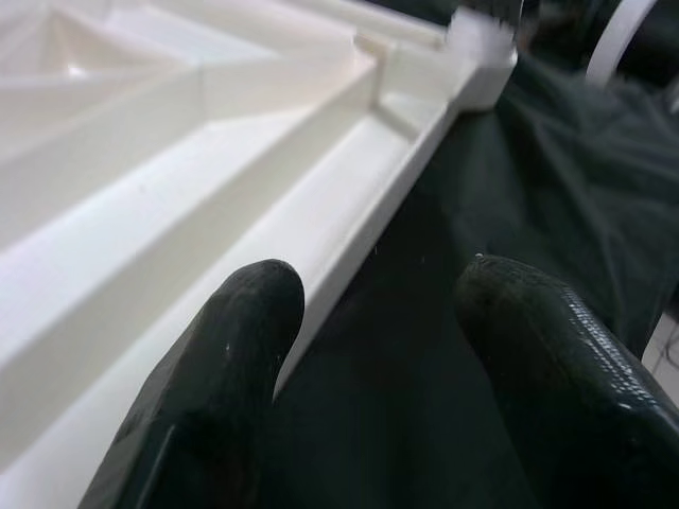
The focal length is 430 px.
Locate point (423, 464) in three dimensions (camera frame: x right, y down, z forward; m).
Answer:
(0.023, 0.062, 0.128)

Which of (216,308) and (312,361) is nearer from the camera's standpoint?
(216,308)

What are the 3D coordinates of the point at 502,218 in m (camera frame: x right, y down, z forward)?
(0.081, -0.019, 0.224)

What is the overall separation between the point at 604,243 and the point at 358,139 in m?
0.137

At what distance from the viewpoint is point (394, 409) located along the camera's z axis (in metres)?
0.139

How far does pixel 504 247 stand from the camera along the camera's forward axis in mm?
211

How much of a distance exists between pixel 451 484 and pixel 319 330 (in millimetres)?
65

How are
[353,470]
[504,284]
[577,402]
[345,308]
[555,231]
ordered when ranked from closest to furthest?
[577,402], [504,284], [353,470], [345,308], [555,231]

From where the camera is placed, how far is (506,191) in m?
0.241

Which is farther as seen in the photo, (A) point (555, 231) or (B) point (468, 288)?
(A) point (555, 231)

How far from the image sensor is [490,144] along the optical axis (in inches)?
10.55

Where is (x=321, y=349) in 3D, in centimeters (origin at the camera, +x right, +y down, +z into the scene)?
(-0.8, 3.3, 15.4)

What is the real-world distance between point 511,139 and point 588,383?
0.249 m

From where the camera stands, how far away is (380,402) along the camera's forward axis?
0.140 meters

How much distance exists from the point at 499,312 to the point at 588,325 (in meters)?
0.016

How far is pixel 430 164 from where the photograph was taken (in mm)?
252

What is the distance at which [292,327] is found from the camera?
91 mm

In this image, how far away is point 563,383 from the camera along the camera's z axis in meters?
0.061

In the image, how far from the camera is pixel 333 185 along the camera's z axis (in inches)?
7.84

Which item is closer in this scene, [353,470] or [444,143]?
[353,470]

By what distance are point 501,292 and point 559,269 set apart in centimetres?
14.8

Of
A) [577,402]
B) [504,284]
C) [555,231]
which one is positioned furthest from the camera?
[555,231]

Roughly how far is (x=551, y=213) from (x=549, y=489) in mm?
196
